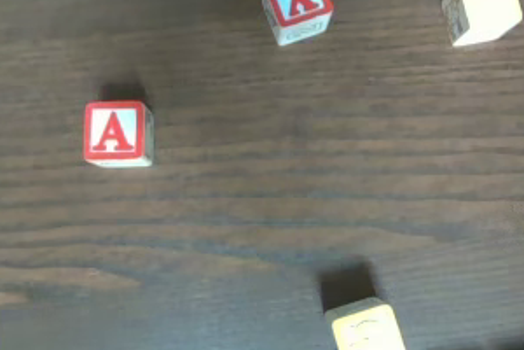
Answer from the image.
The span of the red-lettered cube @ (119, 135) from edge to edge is 3.4 cm.
